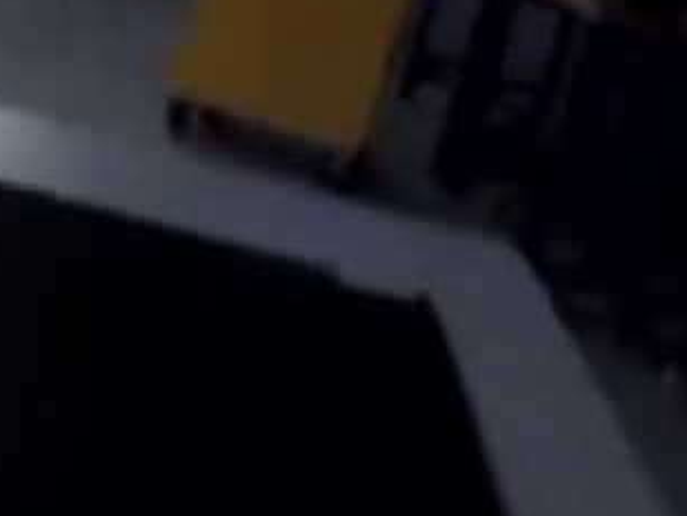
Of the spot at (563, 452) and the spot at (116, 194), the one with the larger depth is the spot at (116, 194).
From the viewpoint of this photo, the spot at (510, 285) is 44.4in away.
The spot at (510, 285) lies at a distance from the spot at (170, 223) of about 12.9in.
